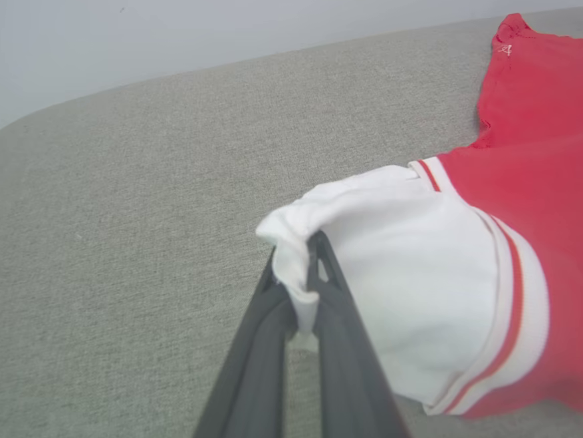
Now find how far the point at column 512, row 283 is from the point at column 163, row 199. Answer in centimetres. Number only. 21.7
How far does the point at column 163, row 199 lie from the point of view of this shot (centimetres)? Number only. 23.9
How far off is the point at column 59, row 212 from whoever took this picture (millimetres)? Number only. 252
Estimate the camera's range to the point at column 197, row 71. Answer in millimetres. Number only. 400
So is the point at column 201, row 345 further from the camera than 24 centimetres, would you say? no
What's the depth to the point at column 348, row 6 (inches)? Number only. 20.2
